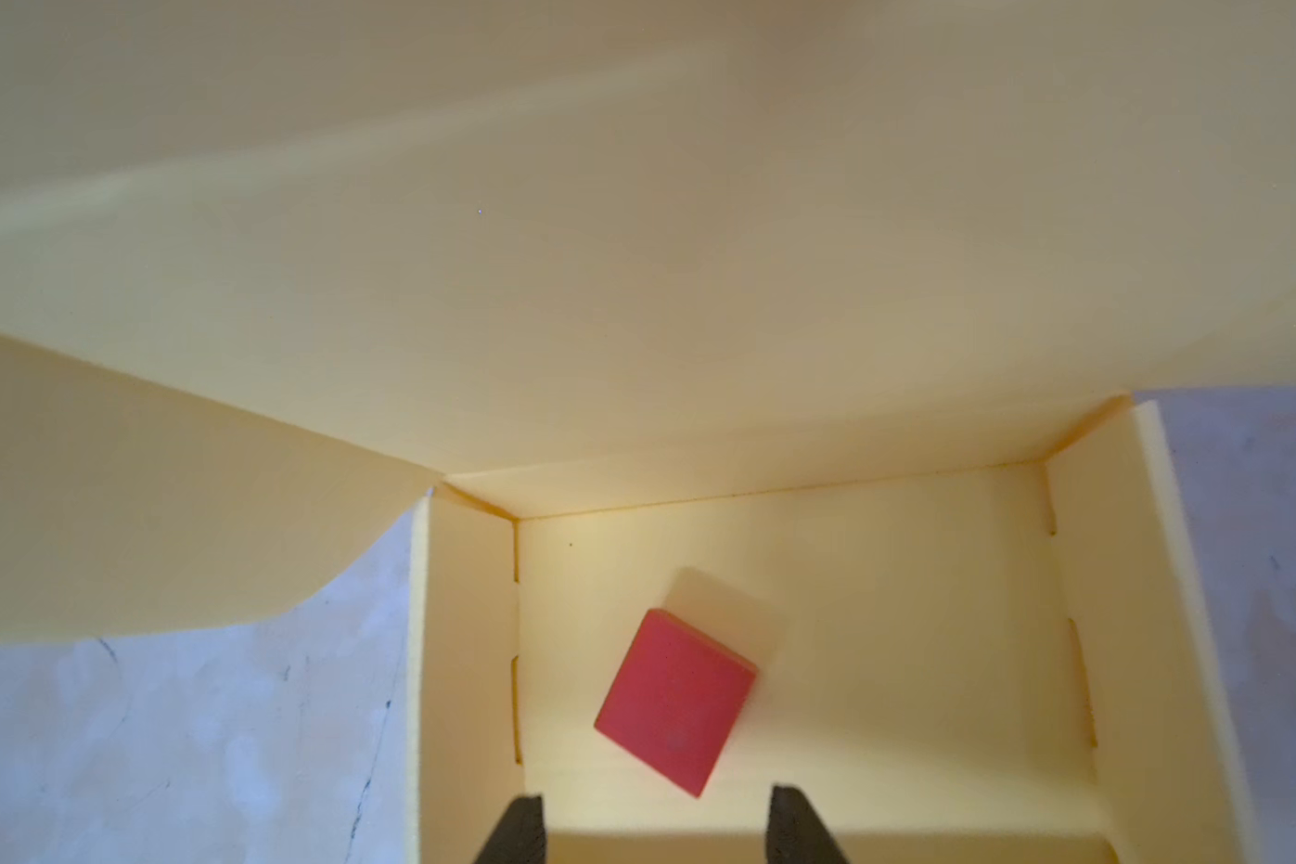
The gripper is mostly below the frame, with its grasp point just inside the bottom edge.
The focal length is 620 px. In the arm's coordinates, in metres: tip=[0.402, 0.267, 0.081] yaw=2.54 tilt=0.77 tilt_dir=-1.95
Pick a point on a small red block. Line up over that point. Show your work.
Small red block: pixel (671, 708)
Spot straight below the gripper: (696, 784)
Offset right in the image ≈ -0.006 m
Offset up in the image ≈ 0.015 m
Image right, in the arm's axes = (cos(yaw), sin(yaw)) = (cos(2.54), sin(2.54)) = (-0.824, 0.566)
Image up, in the arm's axes = (-sin(yaw), cos(yaw)) = (-0.566, -0.824)
Move = offset right × image right + offset up × image up = -0.006 × (-0.824, 0.566) + 0.015 × (-0.566, -0.824) = (-0.004, -0.016) m
Goal = tip + move = (0.402, 0.267) + (-0.004, -0.016) = (0.398, 0.251) m
Distance to move = √((-0.004)² + (-0.016)²) = 0.016 m
Lined up before the move (within 0.02 m)? 0.016 < 0.02, so yes
